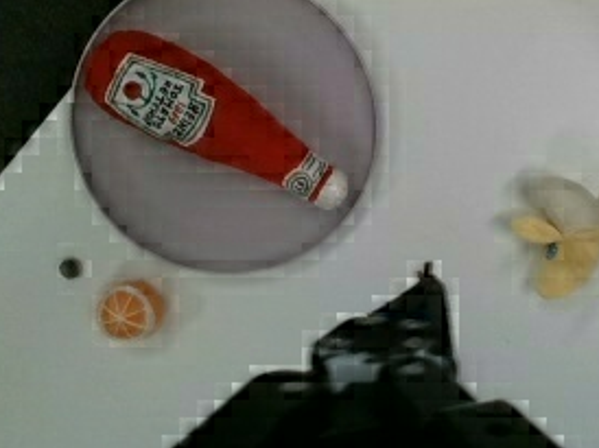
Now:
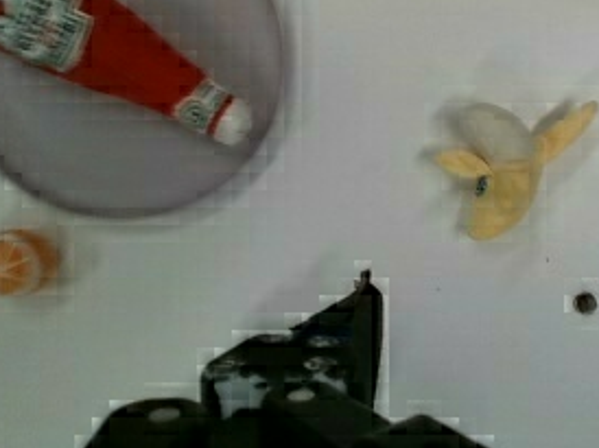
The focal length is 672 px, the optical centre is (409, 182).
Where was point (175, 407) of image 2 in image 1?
on the gripper
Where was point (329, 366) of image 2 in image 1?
on the gripper
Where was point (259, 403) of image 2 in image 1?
on the gripper
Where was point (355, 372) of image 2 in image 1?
on the gripper
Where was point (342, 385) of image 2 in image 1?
on the gripper
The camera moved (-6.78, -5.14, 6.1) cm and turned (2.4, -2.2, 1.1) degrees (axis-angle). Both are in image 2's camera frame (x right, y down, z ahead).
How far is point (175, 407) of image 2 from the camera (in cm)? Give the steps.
In image 1: it moves with the camera, so can't triangulate
Estimated depth ≈ 9.5 cm
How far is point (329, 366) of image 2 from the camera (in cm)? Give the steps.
In image 1: it moves with the camera, so can't triangulate
Estimated depth ≈ 11.2 cm
